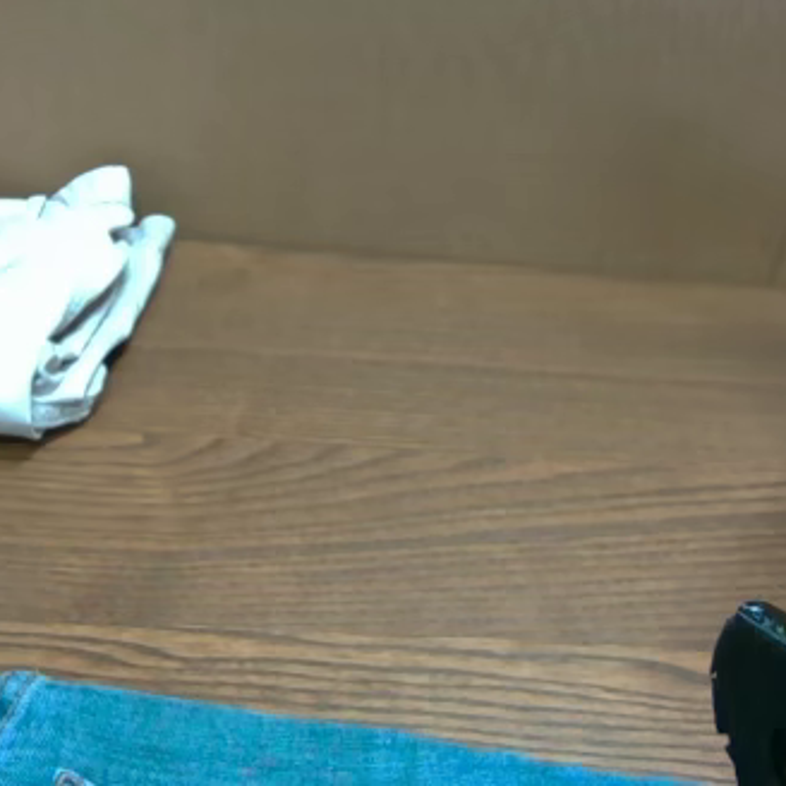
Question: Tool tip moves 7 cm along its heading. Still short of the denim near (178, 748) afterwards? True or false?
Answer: true

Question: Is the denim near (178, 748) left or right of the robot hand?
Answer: That's left.

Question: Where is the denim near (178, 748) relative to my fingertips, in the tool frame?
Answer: It's 5.5 cm left, 14.6 cm down and 9.5 cm forward.

